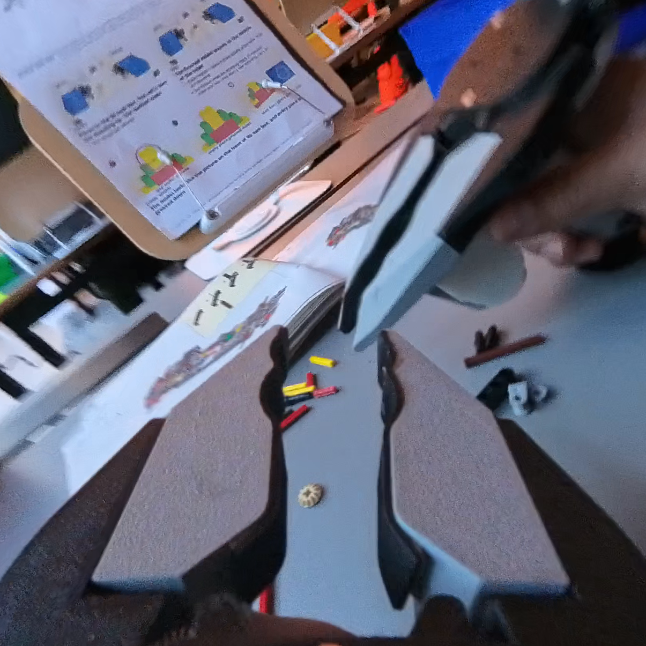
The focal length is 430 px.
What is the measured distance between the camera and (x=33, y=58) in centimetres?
50.6

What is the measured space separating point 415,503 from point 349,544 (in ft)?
0.423

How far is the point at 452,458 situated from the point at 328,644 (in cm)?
4.2

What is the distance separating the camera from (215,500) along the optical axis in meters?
0.073

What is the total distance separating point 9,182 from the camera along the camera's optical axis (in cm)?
145.6

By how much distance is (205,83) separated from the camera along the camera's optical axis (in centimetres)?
54.5

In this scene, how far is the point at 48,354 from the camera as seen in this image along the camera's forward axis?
1.832m

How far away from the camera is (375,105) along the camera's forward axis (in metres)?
4.257

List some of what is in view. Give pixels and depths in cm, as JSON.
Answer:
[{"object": "small tan gear", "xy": [310, 495], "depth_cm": 20.9}, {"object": "stand", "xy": [209, 221], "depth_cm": 48.7}, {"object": "blue bin", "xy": [450, 25], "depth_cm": 54.8}]

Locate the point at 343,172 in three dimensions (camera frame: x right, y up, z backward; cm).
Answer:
(3.3, 20.8, -64.7)

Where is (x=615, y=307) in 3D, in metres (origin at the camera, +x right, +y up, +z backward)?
(0.145, 0.006, -0.210)

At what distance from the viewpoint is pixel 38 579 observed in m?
0.060

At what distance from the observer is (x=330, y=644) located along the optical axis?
0.159ft
